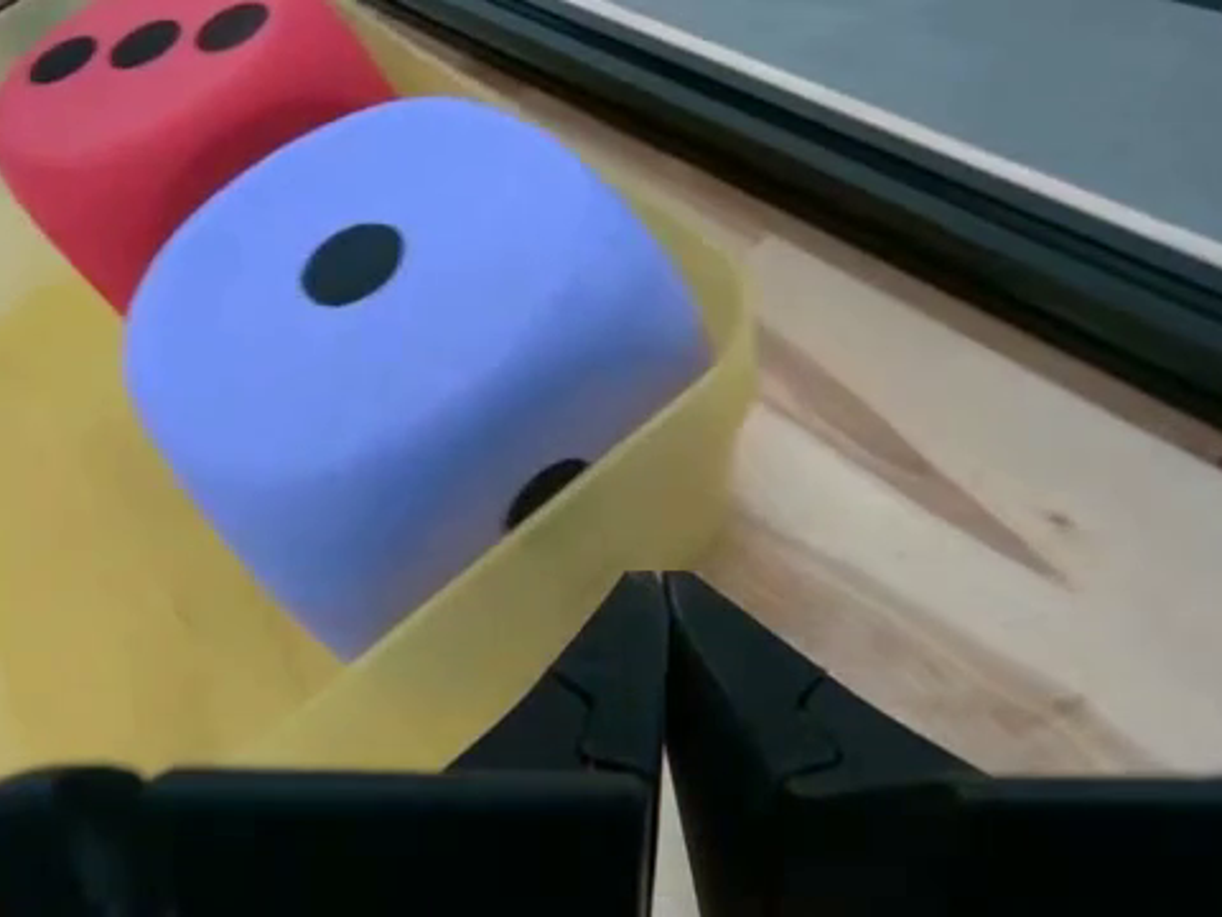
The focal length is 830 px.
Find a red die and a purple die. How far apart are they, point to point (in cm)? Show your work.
Red die: pixel (159, 92), depth ≈ 17.2 cm
Purple die: pixel (413, 317), depth ≈ 12.3 cm
Gap across the image ≈ 8.4 cm
Depth gap = 17.2 - 12.3 = 4.9 cm
Total distance = √(gap across the image² + depth gap²) = √(8.4² + 4.9²) = 9.7 cm
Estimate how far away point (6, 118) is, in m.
0.185
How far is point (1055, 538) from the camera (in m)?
0.164
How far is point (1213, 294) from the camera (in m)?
0.166
